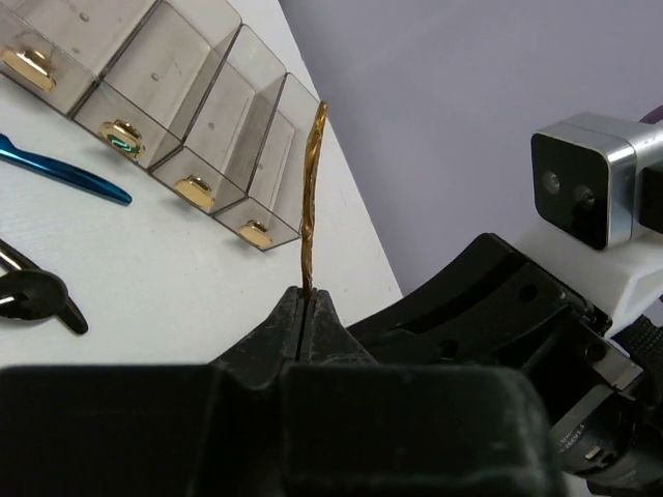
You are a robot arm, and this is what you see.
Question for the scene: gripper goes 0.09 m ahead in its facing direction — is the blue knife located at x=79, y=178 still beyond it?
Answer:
Yes.
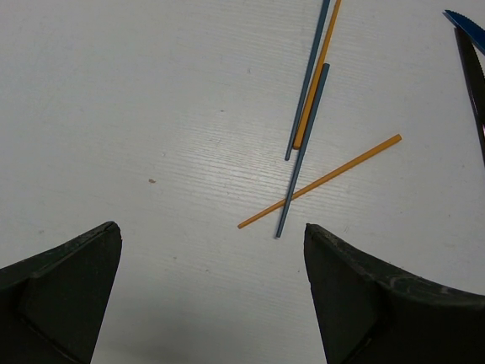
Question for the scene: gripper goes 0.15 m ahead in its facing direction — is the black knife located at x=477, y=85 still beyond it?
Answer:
Yes.
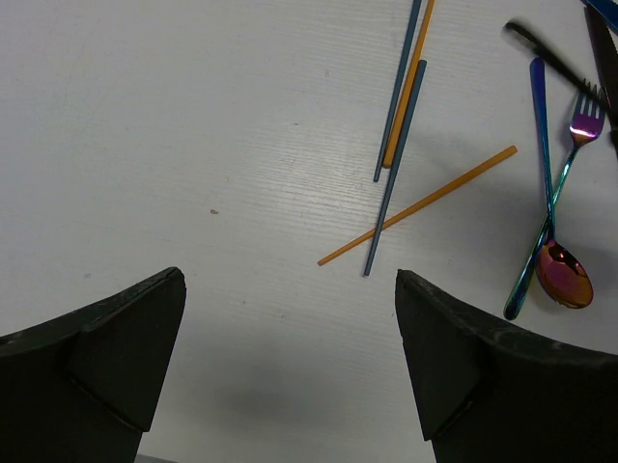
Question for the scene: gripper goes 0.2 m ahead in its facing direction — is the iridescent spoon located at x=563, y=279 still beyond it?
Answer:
No.
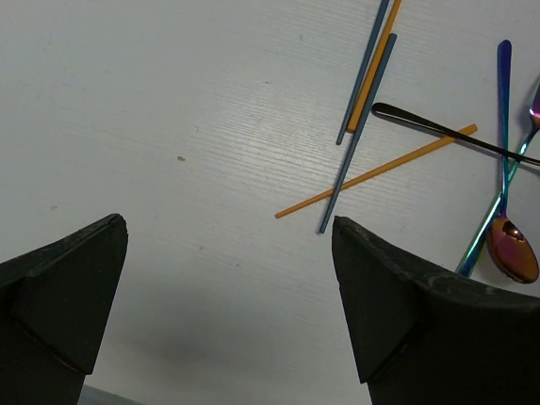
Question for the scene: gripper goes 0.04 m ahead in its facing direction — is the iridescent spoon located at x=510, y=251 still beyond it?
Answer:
Yes.
